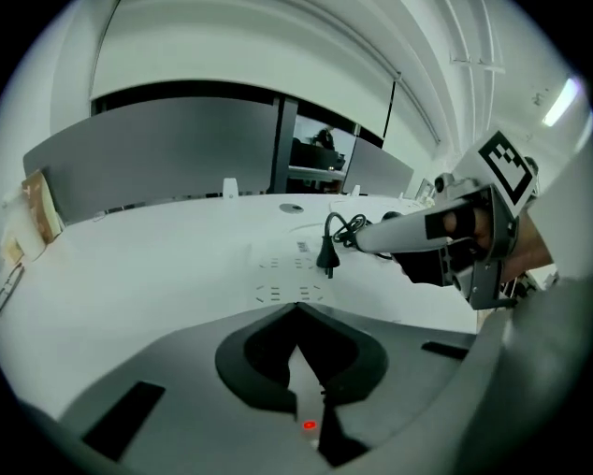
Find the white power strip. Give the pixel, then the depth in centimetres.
(293, 280), 18.0 centimetres

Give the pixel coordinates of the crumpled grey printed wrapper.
The camera can't see the crumpled grey printed wrapper from here.

